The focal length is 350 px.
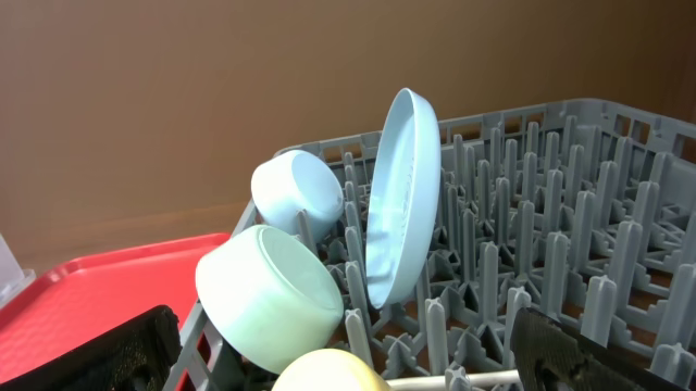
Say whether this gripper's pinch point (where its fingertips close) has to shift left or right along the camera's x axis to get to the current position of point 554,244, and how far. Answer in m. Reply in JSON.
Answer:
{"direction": "right", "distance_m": 0.157}

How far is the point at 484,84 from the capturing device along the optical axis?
0.55m

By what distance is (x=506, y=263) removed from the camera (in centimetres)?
36.4

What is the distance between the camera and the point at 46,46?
548mm

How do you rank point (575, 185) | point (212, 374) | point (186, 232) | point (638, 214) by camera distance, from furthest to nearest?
point (186, 232), point (575, 185), point (638, 214), point (212, 374)

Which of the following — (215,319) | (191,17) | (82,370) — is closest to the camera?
(82,370)

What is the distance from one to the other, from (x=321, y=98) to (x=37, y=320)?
0.48 metres

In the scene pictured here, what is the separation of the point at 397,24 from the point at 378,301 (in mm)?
417

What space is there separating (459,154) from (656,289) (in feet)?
0.94

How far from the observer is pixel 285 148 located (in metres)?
0.55

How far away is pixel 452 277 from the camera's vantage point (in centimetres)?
35.7

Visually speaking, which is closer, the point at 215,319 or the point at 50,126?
the point at 215,319

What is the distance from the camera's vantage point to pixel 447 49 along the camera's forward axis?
0.53 m

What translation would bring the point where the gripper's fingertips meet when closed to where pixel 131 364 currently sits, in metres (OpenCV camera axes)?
(-0.046, 0.002, -0.020)

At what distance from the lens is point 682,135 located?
39.2 cm

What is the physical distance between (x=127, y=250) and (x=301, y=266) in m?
0.39

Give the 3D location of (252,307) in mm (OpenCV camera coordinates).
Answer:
(-58, 71, 221)

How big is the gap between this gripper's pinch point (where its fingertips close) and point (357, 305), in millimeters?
201

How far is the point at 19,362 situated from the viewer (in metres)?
0.37

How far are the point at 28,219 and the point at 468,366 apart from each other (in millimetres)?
834

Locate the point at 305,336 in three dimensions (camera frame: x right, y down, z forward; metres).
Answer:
(-0.026, 0.093, 0.231)

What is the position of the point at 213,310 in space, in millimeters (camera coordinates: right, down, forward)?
(-83, 73, 223)

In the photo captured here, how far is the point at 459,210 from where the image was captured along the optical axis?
0.44 metres

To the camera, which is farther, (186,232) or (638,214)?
(186,232)

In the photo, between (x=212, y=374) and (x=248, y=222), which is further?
(x=248, y=222)

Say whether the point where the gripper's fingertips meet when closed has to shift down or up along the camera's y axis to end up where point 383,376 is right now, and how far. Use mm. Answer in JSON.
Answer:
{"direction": "down", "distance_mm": 105}

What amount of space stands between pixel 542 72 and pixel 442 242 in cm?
33.7
